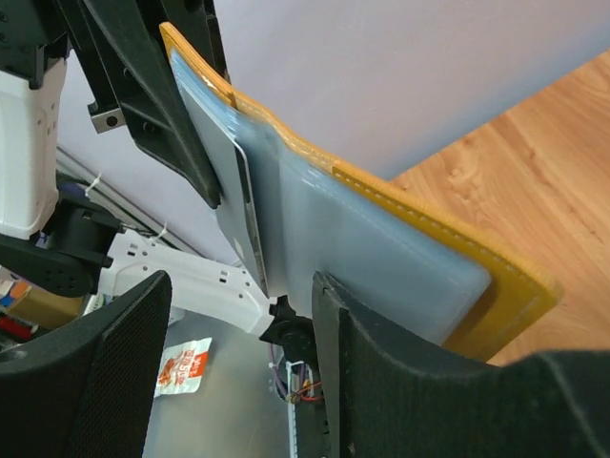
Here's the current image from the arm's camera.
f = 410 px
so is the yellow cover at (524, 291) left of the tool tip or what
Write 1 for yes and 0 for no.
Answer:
0
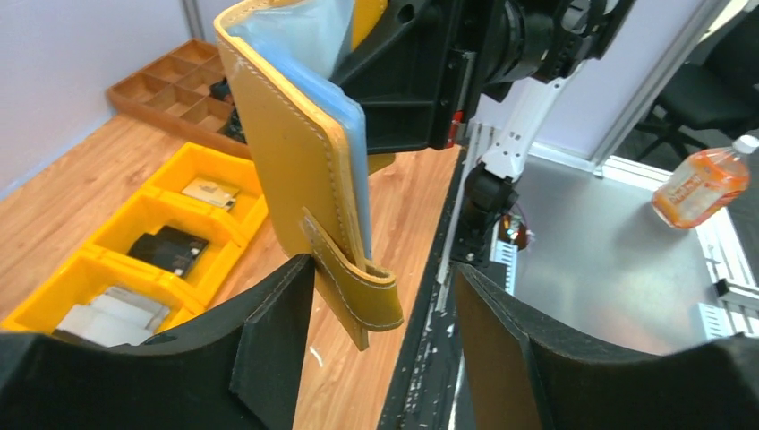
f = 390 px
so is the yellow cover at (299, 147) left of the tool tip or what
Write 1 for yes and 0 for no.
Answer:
1
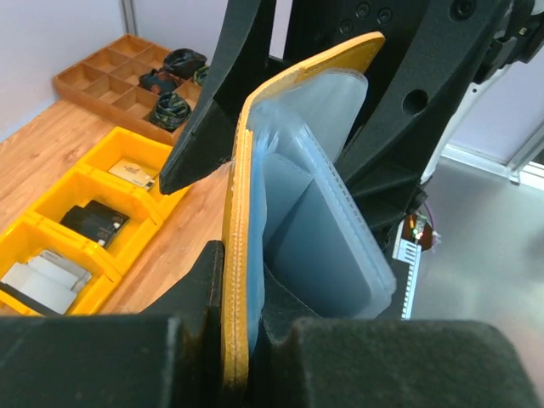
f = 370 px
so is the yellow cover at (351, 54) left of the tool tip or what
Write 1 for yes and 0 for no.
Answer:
0
